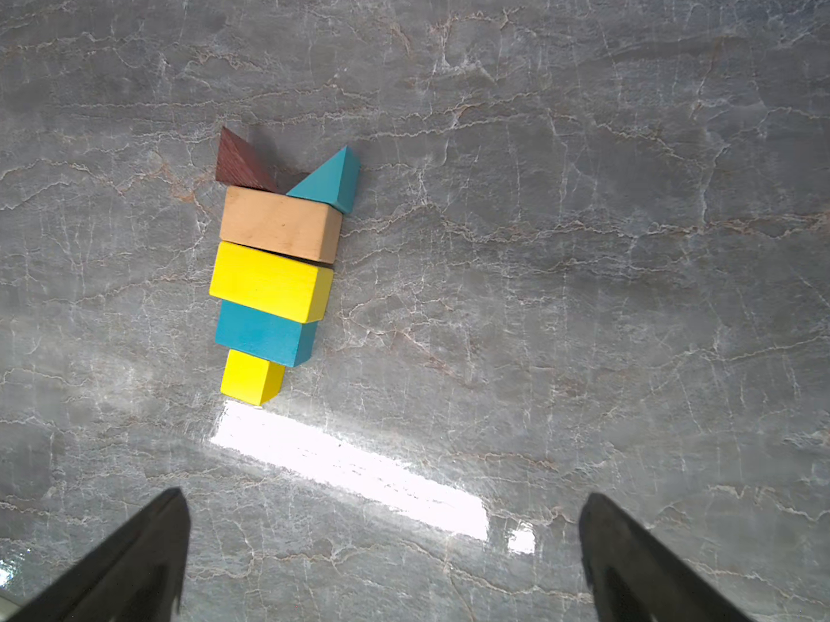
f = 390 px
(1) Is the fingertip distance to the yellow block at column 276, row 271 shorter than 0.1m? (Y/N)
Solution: N
